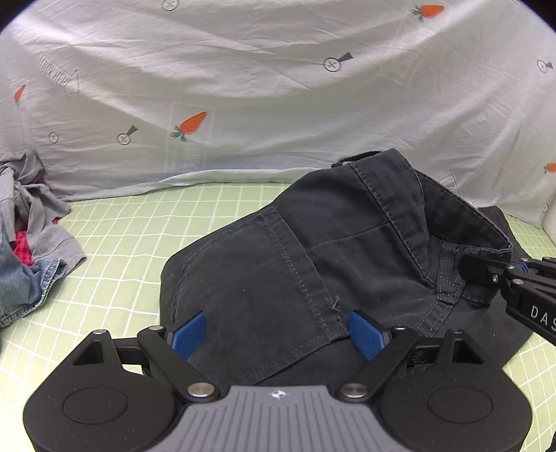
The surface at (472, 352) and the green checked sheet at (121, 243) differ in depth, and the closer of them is the surface at (472, 352).
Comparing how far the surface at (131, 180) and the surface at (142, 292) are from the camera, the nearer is the surface at (142, 292).
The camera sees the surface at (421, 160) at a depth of 436 millimetres.
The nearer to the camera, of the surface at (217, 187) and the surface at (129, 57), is the surface at (129, 57).
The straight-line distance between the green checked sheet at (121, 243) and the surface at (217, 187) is 204 millimetres.
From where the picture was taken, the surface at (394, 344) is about 82 millimetres away.
